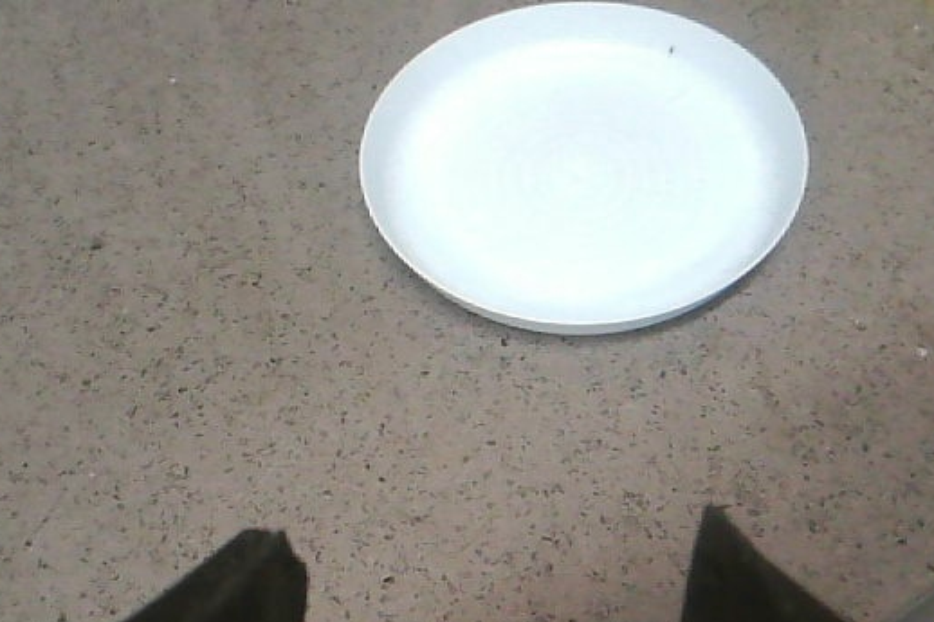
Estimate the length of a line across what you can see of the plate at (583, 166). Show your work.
Real span ≈ 18.2 cm
Edge pixels: (359, 167), (806, 167)
Apparent span = 806 − 359 = 447 px
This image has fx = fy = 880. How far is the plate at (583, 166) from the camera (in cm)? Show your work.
Distance = focal length × real span / apparent span = 880 × 18.2 / 447 = 35.8 cm
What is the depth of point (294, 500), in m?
0.314
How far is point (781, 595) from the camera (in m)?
0.095
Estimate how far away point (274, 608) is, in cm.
10.8
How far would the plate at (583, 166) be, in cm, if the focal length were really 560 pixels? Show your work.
Distance = focal length × real span / apparent span = 560 × 18.2 / 447 = 22.8 cm
